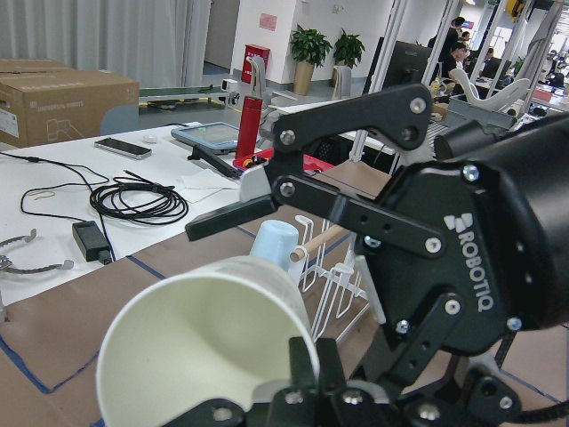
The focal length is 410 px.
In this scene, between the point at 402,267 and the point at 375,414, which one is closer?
the point at 375,414

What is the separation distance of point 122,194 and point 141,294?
3.193 feet

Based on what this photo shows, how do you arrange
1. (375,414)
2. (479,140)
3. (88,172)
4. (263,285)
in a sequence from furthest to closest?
1. (88,172)
2. (479,140)
3. (263,285)
4. (375,414)

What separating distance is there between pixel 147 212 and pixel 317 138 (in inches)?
36.24

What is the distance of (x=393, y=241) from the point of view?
0.150 meters

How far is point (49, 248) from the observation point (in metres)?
0.815

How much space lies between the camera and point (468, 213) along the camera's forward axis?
0.153 m

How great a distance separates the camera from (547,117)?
16.2 centimetres

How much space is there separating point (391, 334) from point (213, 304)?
91 millimetres

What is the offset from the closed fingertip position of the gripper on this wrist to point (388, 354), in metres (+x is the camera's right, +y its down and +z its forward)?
(0.029, -0.002, 0.005)

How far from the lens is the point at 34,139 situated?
2.581 m

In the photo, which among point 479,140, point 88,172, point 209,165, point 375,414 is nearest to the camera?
point 375,414

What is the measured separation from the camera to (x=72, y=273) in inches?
30.19

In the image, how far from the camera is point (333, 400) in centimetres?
11.4

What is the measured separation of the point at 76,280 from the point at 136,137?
0.888m

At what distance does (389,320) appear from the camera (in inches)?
6.39

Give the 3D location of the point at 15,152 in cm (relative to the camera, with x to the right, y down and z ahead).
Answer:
(-75.4, -17.5, 114.3)

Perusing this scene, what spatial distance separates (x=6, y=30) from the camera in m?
2.984

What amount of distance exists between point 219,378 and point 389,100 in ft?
0.479

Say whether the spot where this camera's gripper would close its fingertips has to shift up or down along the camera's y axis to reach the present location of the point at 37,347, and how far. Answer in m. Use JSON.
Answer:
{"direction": "down", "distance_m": 0.111}

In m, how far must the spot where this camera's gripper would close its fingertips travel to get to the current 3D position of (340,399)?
0.048

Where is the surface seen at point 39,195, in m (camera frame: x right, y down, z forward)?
(-0.588, -0.048, 0.980)

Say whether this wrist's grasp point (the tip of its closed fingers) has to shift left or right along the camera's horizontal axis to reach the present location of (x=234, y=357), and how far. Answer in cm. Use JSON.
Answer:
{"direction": "left", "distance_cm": 3.9}

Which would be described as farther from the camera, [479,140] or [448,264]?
[479,140]

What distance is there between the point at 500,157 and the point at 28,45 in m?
3.853

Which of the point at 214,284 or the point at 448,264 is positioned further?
the point at 214,284

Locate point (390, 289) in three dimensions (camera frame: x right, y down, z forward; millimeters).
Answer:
(40, 29, 160)
